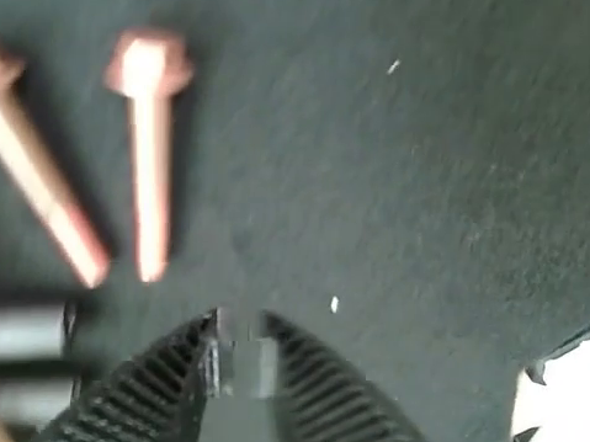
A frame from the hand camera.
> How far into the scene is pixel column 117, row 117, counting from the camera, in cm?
15.1 cm
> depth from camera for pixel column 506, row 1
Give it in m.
0.152 m
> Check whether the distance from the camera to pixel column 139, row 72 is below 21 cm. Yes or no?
Yes
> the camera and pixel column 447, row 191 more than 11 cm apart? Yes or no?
Yes
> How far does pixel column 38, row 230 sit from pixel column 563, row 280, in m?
0.177 m
